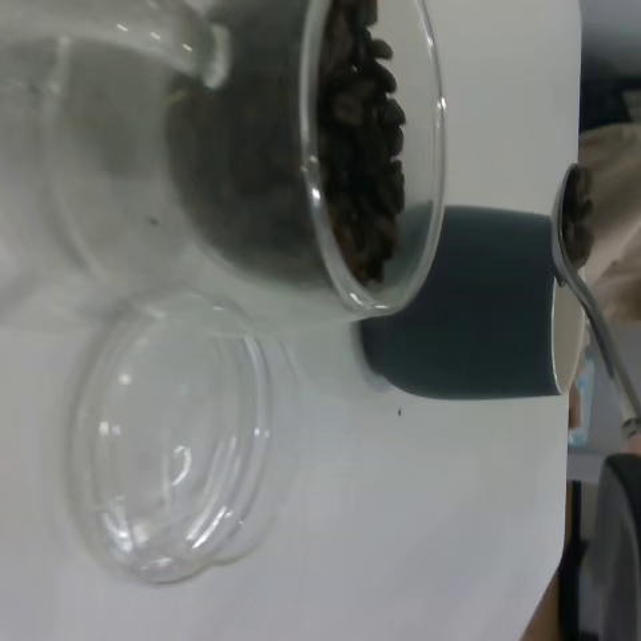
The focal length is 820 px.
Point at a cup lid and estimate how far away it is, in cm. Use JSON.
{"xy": [170, 448], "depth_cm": 25.0}
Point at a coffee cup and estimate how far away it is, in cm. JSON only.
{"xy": [477, 307], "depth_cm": 34.0}
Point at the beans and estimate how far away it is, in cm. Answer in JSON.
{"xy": [357, 132], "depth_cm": 20.4}
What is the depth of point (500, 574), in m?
0.656
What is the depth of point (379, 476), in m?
0.406
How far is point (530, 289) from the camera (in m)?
0.335
